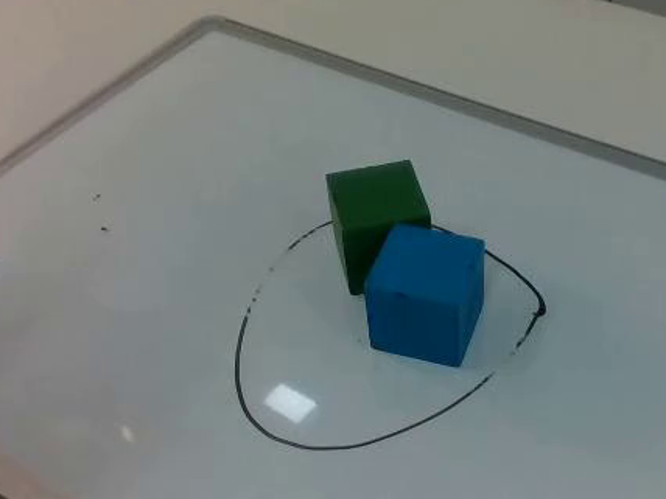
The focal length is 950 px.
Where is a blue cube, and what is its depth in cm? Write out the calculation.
Pixel: (424, 289)
Edge pixels: (409, 357), (437, 232)
Size in pixels = √((437 − 409)² + (357 − 232)²) = 128 px
Physical size ≈ 6.6 cm
Distance = focal length × physical size ÷ size in pixels = 950 × 6.6 ÷ 128 = 49.0 cm
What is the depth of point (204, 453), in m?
0.472
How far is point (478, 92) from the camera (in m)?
0.657
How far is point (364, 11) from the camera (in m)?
0.736
